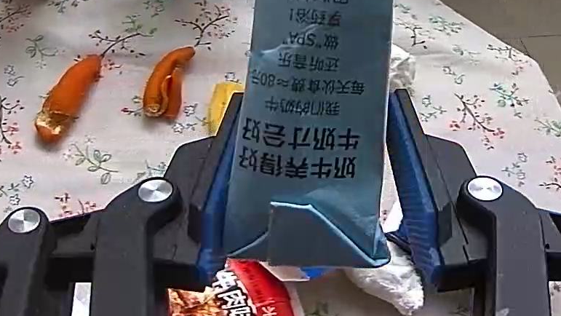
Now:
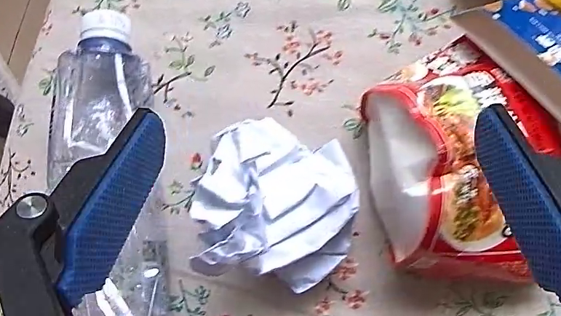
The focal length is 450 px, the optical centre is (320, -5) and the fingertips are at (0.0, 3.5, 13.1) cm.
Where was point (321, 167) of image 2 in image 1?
[83, 313]
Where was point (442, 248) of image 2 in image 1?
out of view
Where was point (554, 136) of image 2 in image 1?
[278, 289]
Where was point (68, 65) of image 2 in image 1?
out of view
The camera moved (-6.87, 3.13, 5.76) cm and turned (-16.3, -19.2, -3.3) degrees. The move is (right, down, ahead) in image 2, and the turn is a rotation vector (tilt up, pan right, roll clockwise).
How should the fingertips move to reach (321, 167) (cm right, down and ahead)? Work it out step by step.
Match in image 1: (83, 313)
Lens distortion: too large to triangulate
Depth by eye ≈ 19.6 cm
Right of the camera ≈ 0.0 cm
Down from the camera ≈ 7.9 cm
Offset = (right, down, depth) − fingertips = (0.0, 7.9, 19.6) − (0.0, 3.5, 13.1) = (0.0, 4.4, 6.5) cm
Between the fingers? no
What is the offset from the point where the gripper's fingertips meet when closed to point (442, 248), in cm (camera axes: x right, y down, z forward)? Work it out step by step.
Match in image 1: out of view, so can't triangulate
Depth by eye ≈ 16.3 cm
Right of the camera ≈ 5.2 cm
Down from the camera ≈ 10.7 cm
Offset = (right, down, depth) − fingertips = (5.2, 10.7, 16.3) − (0.0, 3.5, 13.1) = (5.2, 7.2, 3.2) cm
Between the fingers? no
